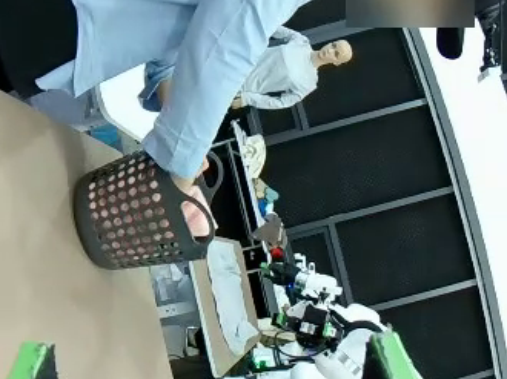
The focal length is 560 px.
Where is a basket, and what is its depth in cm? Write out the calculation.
Position in the image: (131, 224)
Edges: (134, 154), (150, 263)
Size in pixels = sqrt((150 - 134)^2 + (263 - 154)^2) = 110 px
Real size ≈ 19.5 cm
Distance = focal length * real size / size in pixels = 560 * 19.5 / 110 = 99.3 cm
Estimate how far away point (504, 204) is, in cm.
428.5
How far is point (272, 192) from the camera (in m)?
4.920
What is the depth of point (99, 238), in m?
0.965
